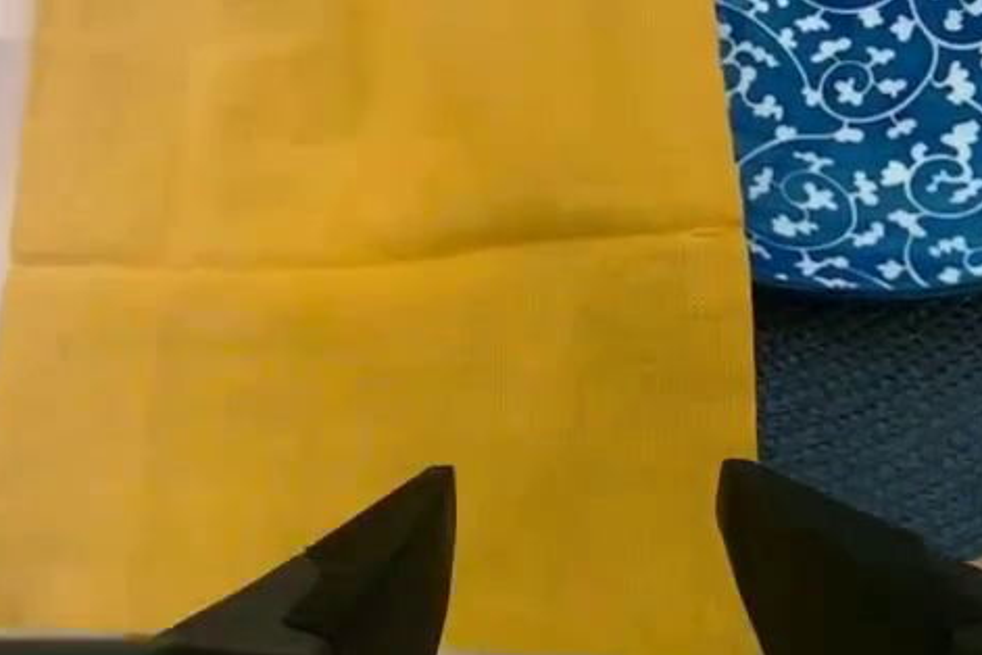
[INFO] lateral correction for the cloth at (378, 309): 5 centimeters left.
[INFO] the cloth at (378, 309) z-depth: 19 centimeters.
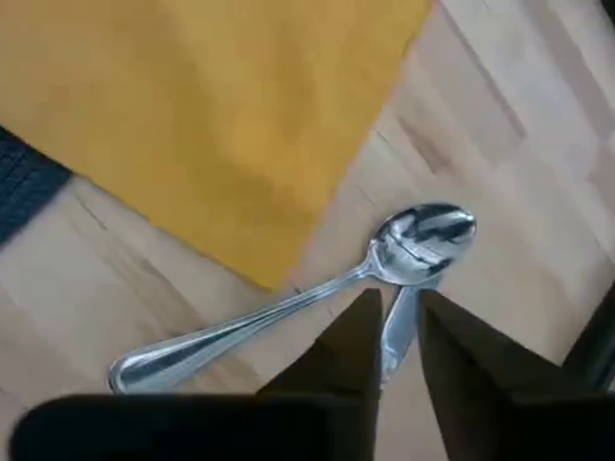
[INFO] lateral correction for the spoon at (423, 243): 2 centimeters right.
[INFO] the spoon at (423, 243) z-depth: 21 centimeters.
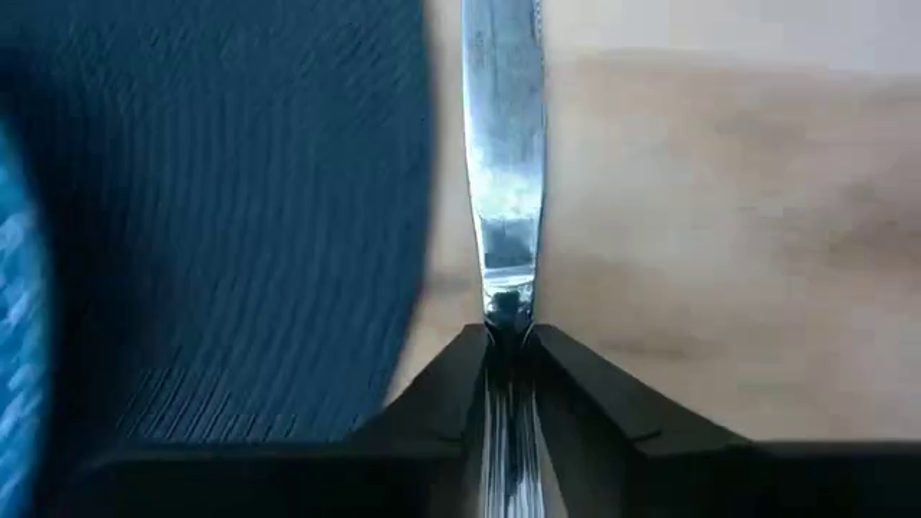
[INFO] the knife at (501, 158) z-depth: 11 centimeters.
